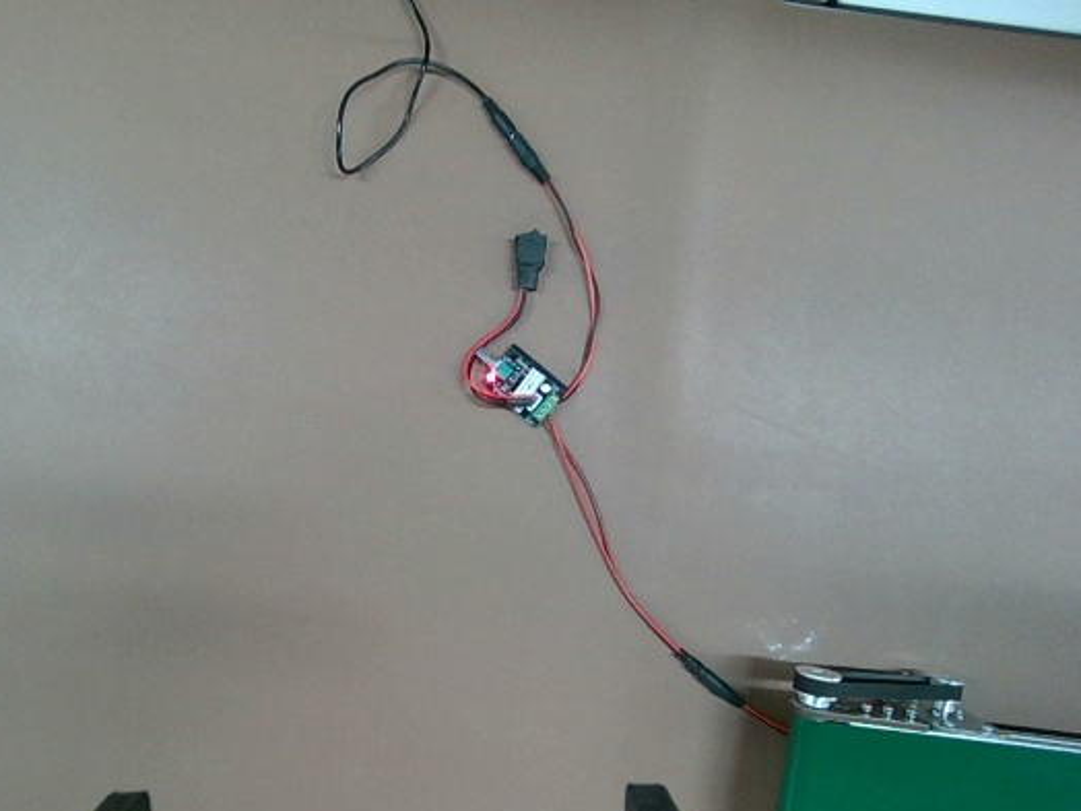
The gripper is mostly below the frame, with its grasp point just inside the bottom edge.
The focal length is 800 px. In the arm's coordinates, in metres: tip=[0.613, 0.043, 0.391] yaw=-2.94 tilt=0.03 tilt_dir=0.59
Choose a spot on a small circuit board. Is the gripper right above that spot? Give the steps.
Small circuit board: at (516, 376)
Where the gripper would land: (444, 537)
Error right in the image ≈ 0.052 m
Error up in the image ≈ 0.110 m
Image right, in the arm's axes = (cos(yaw), sin(yaw)) = (cos(-2.94), sin(-2.94)) = (-0.980, -0.200)
Image up, in the arm's axes = (-sin(yaw), cos(yaw)) = (0.200, -0.980)
Move = error right × image right + error up × image up = 0.052 × (-0.980, -0.200) + 0.110 × (0.200, -0.980) = (-0.029, -0.118) m
New position = tip + move = (0.613, 0.043) + (-0.029, -0.118) = (0.584, -0.075) m
Distance to move = √((-0.029)² + (-0.118)²) = 0.122 m
Lined up (within 0.02 m)? 0.122 ≥ 0.02, so no
